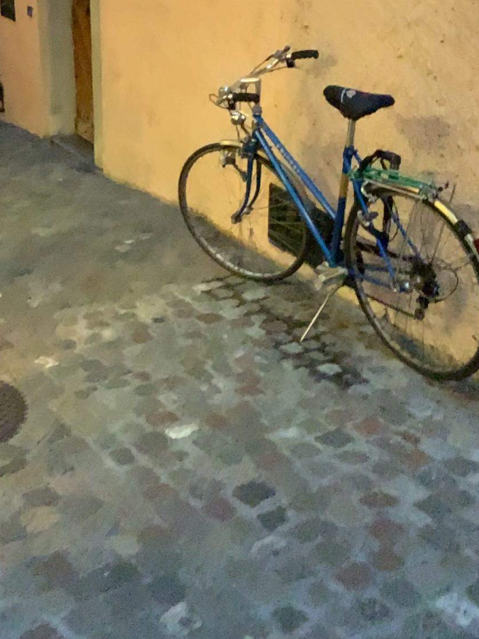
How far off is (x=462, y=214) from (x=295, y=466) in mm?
1037

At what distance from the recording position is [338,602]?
6.72 feet

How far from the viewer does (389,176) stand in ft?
9.47

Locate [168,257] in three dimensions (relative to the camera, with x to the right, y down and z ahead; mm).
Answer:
(-338, -295, 4302)

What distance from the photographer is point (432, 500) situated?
2.44 meters

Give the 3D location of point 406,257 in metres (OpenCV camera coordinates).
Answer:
(0.57, -0.21, 3.12)

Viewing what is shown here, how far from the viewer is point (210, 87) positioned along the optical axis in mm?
4398

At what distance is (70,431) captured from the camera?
2761mm

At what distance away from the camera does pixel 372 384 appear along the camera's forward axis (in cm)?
308

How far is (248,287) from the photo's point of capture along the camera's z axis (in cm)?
393

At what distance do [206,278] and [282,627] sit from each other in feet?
7.32

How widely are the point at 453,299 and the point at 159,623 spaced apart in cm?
158

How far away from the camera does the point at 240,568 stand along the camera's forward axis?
2.15 m

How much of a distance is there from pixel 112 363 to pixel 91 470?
73 cm

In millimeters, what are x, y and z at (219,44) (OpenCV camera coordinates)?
(-94, -1317, 4252)

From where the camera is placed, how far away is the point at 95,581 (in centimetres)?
208
